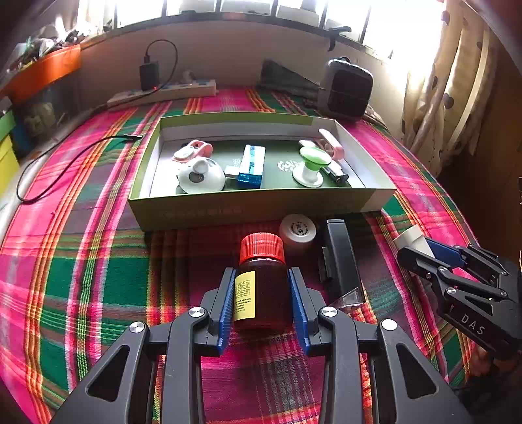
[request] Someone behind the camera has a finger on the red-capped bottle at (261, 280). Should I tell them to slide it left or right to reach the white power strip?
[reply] left
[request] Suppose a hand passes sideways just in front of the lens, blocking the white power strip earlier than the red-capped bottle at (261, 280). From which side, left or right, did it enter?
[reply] left
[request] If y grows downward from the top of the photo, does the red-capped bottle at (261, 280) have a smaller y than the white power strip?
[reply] no
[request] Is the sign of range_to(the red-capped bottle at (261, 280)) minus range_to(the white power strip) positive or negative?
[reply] negative
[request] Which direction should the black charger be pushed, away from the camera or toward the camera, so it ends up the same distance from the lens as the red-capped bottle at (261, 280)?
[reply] toward the camera
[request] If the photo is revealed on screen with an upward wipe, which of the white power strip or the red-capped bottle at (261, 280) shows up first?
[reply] the red-capped bottle
